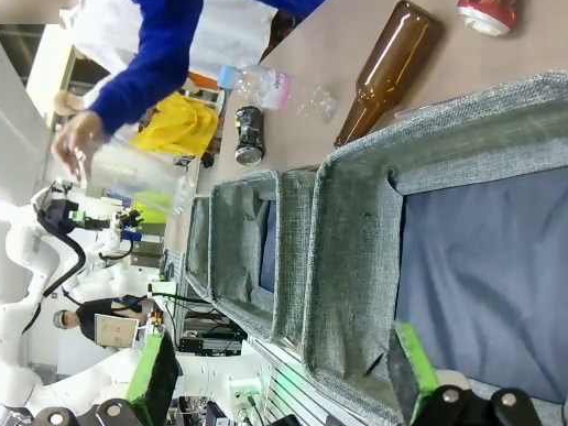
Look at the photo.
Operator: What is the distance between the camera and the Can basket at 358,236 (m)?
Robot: About 0.415 m.
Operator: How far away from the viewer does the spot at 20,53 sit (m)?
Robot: 3.692 m or so.
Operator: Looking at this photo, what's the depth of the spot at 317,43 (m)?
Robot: Around 0.653 m.
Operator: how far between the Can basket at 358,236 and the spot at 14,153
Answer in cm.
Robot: Roughly 467.9 cm in a straight line.
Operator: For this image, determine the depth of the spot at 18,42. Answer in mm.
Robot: Roughly 3522 mm.
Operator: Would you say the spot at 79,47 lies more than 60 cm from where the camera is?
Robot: Yes.
